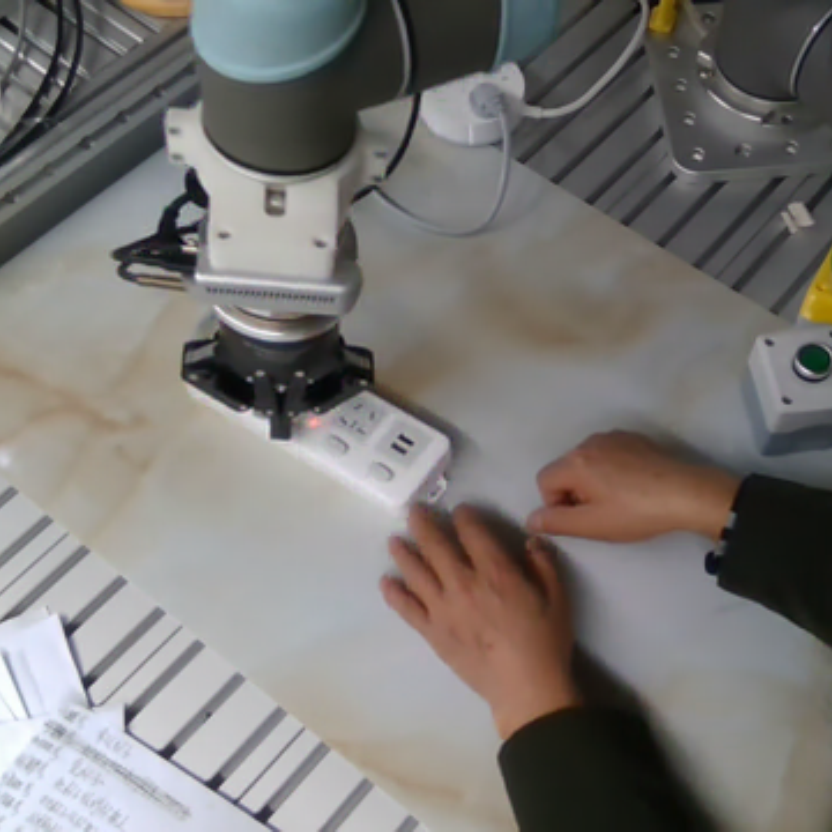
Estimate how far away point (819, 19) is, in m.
0.89
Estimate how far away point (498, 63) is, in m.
0.56
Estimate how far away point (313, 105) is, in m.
0.50
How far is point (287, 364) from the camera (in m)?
0.66
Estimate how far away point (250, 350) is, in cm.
64.9
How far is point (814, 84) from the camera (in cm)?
90.5
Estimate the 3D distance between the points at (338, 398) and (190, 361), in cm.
10.0
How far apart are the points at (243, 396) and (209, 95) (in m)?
0.27
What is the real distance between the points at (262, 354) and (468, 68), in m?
0.22
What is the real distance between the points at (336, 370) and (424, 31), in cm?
27.9
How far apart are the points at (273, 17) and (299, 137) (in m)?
0.07
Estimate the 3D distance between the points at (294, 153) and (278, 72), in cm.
4.9
